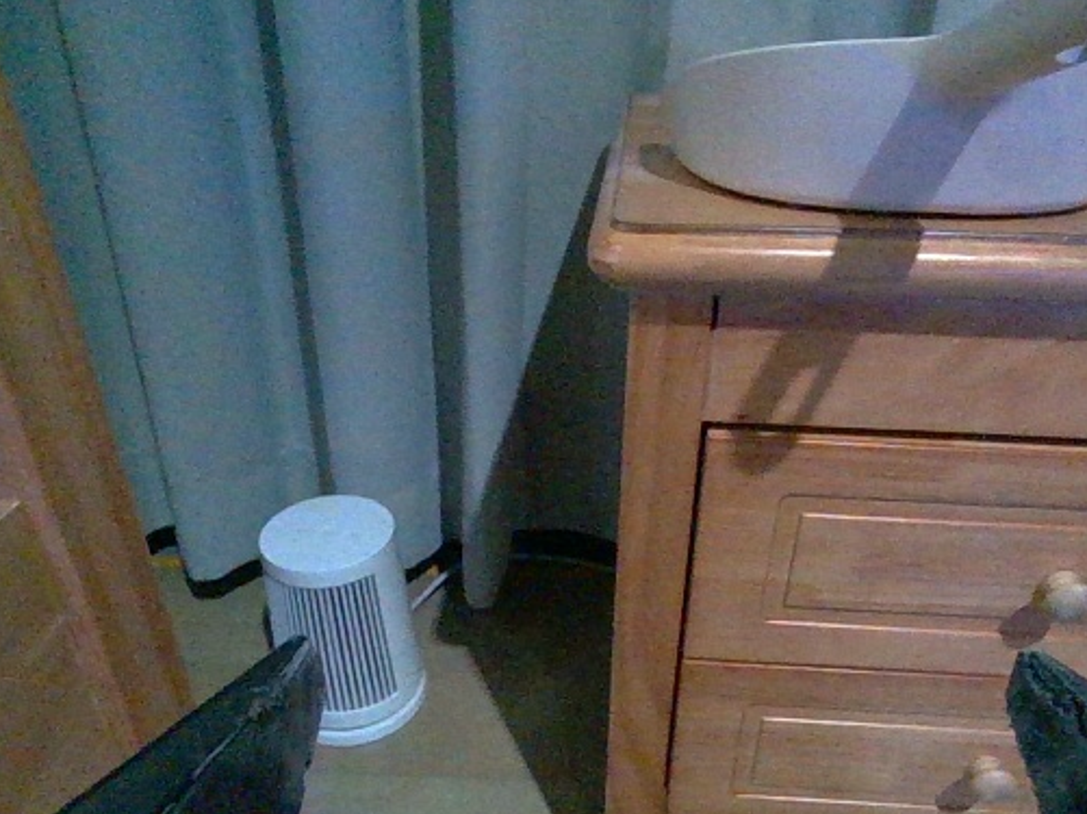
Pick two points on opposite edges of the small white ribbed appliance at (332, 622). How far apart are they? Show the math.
Physical size ~ 11.8 cm
Edges: (273, 635), (411, 605)
Apparent size = sqrt((411 - 273)**2 + (635 - 605)**2) = 141 px
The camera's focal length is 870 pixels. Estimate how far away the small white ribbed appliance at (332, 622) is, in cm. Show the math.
Distance = focal length * physical size / apparent size = 870 * 11.8 / 141 = 72.8 cm
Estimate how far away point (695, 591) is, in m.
0.460
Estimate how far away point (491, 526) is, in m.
0.845
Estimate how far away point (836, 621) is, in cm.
46.7
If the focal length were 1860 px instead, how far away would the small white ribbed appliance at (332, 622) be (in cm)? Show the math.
Distance = focal length * physical size / apparent size = 1860 * 11.8 / 141 = 155.7 cm
